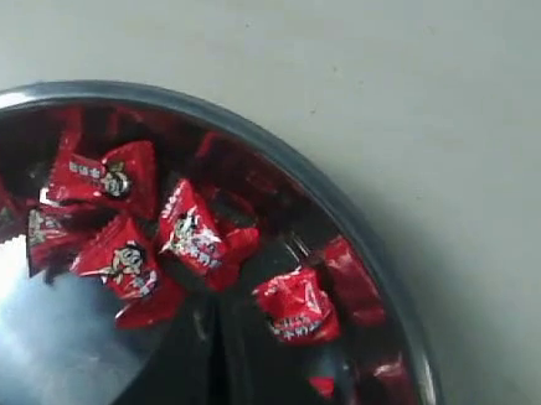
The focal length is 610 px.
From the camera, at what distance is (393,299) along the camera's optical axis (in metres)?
0.186

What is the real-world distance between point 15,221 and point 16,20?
8.7 cm

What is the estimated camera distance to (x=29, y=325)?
0.226m

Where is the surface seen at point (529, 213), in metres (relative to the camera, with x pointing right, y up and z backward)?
(0.094, -0.004, -0.233)

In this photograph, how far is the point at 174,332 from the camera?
0.318 ft

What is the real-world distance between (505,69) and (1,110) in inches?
7.38

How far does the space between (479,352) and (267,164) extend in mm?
102

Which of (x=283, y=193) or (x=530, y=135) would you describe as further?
(x=530, y=135)

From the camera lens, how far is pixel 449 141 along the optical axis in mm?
238

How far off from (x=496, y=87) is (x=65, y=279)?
0.180 m

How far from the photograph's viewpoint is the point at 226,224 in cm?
22.2

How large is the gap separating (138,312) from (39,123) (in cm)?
7.7

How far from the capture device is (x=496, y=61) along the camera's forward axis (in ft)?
0.796

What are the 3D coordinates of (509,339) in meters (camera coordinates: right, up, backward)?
(0.083, -0.048, -0.227)

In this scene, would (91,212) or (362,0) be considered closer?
(91,212)

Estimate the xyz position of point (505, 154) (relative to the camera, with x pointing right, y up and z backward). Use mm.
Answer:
(87, 18, -237)

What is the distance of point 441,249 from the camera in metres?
0.232

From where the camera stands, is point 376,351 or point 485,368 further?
point 485,368

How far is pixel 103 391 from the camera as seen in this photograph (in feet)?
0.730

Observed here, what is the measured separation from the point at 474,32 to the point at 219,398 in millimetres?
196

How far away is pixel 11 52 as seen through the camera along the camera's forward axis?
246mm
